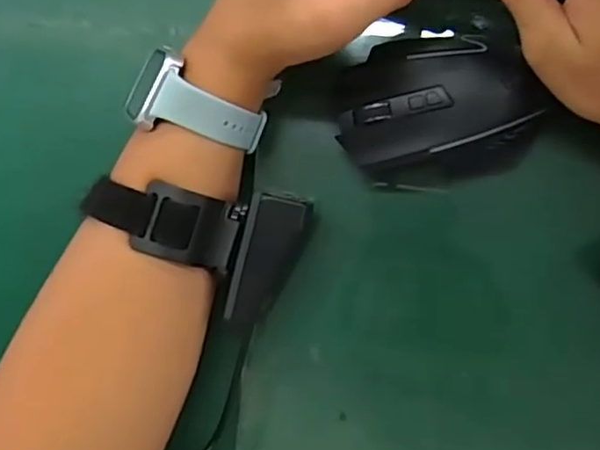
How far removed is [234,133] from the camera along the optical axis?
0.32 meters

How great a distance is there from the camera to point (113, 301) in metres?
0.31

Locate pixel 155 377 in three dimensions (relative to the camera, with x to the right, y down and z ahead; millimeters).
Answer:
(-70, 73, 327)

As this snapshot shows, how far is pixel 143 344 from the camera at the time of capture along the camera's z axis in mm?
316

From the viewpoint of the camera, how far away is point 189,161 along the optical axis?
314 mm

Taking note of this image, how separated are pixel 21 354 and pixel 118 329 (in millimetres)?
51

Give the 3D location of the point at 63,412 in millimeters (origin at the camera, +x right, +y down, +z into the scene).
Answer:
(-108, 84, 310)

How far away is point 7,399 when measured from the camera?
31.8 cm

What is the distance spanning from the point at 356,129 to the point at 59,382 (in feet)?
0.62

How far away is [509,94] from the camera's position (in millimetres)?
312

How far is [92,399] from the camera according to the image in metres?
0.31

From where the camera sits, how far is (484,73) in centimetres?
31.5

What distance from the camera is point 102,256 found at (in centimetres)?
31.4

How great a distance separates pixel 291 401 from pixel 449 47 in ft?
1.56

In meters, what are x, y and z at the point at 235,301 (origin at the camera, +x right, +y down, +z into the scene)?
(-0.032, 0.038, 0.334)
